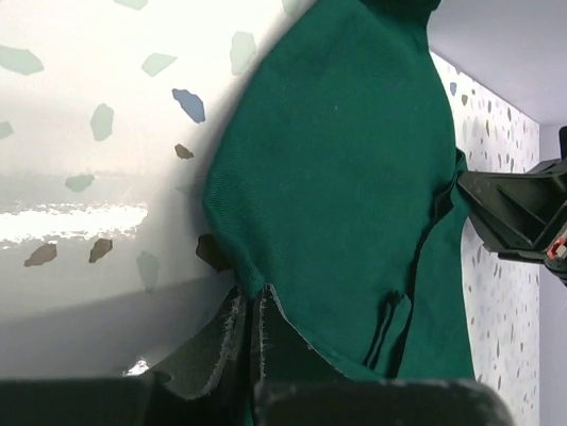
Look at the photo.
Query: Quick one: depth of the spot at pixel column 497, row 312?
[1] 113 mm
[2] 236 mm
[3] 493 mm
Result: [3]
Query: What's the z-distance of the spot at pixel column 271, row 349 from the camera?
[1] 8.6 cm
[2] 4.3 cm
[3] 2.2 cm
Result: [1]
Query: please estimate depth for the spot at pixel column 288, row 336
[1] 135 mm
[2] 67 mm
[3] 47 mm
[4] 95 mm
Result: [4]
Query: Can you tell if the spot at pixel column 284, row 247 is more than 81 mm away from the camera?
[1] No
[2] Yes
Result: [2]
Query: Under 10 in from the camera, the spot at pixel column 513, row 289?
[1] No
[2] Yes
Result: [1]
